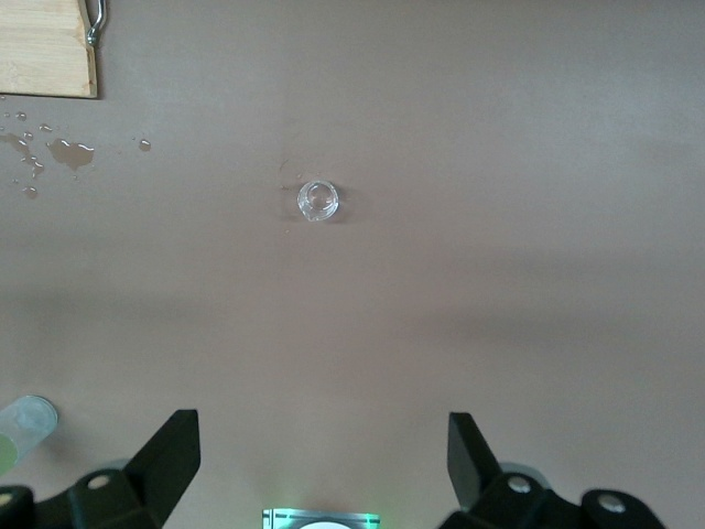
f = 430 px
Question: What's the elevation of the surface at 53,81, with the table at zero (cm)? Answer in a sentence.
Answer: Measured up from the table, the surface at 53,81 is at 1.8 centimeters.

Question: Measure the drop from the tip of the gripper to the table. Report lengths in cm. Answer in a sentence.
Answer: The tool tip's height over the table is 43.9 centimeters.

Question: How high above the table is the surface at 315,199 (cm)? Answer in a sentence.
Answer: Relative to the table, the height of the surface at 315,199 is 0.0 centimeters.

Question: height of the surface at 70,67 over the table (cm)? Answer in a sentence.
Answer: Measured up from the table, the surface at 70,67 is at 1.8 centimeters.

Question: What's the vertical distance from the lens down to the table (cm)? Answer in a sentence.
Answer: The lens's height over the table is 58.2 centimeters.

